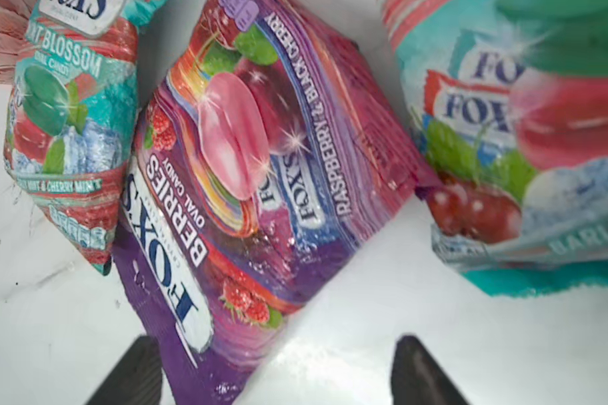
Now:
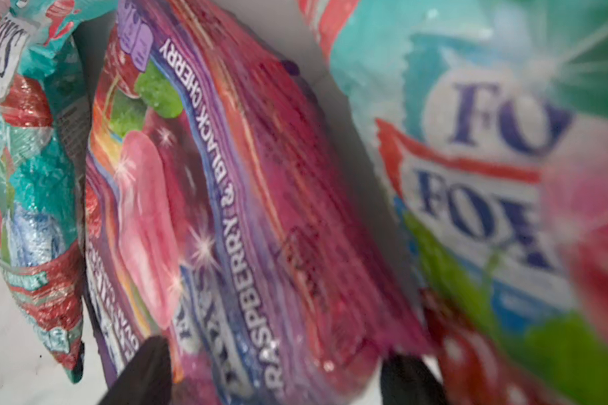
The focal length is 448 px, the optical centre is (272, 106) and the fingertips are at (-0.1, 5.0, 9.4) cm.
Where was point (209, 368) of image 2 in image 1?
[287, 215]
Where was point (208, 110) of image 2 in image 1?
[304, 59]
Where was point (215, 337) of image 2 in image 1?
[298, 193]
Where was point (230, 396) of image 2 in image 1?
[302, 230]
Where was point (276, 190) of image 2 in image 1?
[357, 104]
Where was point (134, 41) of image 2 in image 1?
[239, 10]
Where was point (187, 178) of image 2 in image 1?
[279, 101]
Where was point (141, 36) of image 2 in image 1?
[247, 8]
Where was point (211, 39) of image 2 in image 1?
[302, 18]
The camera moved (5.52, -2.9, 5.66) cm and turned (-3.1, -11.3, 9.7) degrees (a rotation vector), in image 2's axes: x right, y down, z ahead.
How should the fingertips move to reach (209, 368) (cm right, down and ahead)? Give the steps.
Match in image 1: (287, 215)
Lens distortion: small
Corrected for the turn = (287, 215) rotated by (3.1, 11.3, -9.7) degrees = (393, 181)
Parallax in y = 181 − 368 = -187 px
Pixels from centre = 181 − 106 = 75 px
Depth = (focal length × move down − pixels from centre × move ahead) / parallax = (448 × (-2.9) − 75 × 5.66) / (-187) = (-1299.2 − 424.5) / (-187) = -1723.7 / (-187) = 9.2 cm
Right of the camera ≈ -1.3 cm
Down from the camera ≈ 5.1 cm
Offset = (right, down, depth) − fingertips = (-1.3, 5.1, 9.2) − (-0.1, 5.0, 9.4) = (-1.2, 0.1, -0.2) cm
Between the fingers? yes
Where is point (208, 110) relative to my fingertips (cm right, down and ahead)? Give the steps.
Match in image 1: (304, 59)
Lens distortion: small
Corrected for the turn = (304, 59) rotated by (3.1, 11.3, -9.7) degrees = (384, 20)
Parallax in x = 384 − 208 = 176 px
Pixels from centre = 384 − 272 = 112 px
Depth = (focal length × move right − pixels from centre × move ahead) / parallax = (448 × 5.52 − 112 × 5.66) / 176 = (2472.96 − 633.92) / 176 = 1839.04 / 176 = 10.4 cm
Right of the camera = (x − centre x) × depth / focal length = (208 − 272) × 10.4 / 448 = -1.5 cm
Down from the camera = (y − centre y) × depth / focal length = (110 − 106) × 10.4 / 448 = 0.1 cm
Offset = (right, down, depth) − fingertips = (-1.5, 0.1, 10.4) − (-0.1, 5.0, 9.4) = (-1.4, -4.9, 1.0) cm
Between the fingers? no
